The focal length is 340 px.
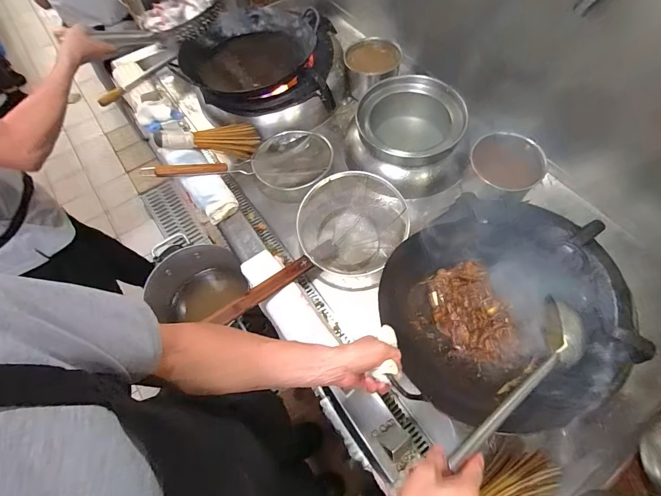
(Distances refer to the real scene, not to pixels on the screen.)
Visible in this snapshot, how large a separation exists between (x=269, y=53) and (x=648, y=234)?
1319 millimetres

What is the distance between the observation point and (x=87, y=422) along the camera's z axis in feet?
0.818

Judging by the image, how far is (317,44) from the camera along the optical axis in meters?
1.154

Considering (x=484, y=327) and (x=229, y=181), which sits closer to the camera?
(x=484, y=327)

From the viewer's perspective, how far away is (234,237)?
3.080 feet

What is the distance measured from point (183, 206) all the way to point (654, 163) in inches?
76.69

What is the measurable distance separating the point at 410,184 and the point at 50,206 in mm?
1026

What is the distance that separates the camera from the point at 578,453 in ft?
2.526

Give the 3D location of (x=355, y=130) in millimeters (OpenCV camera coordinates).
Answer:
(83, -388, 1128)

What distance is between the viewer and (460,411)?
581mm

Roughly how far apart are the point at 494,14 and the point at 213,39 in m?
0.944

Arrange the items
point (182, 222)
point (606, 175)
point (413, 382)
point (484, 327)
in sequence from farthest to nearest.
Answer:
1. point (182, 222)
2. point (606, 175)
3. point (484, 327)
4. point (413, 382)

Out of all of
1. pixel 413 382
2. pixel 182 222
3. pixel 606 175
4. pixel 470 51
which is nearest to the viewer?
pixel 413 382

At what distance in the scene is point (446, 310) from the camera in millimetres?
768

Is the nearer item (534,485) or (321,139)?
(534,485)

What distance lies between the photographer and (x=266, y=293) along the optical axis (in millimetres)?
789

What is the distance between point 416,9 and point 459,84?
0.335 metres

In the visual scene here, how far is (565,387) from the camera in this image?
625mm

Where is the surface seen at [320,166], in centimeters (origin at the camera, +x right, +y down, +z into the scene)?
(-2.8, -24.2, 100.7)

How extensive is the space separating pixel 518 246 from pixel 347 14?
1.207m

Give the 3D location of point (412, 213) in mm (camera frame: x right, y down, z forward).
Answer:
(243, -103, 1006)

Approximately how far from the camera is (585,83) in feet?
3.178

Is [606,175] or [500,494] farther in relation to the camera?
[606,175]
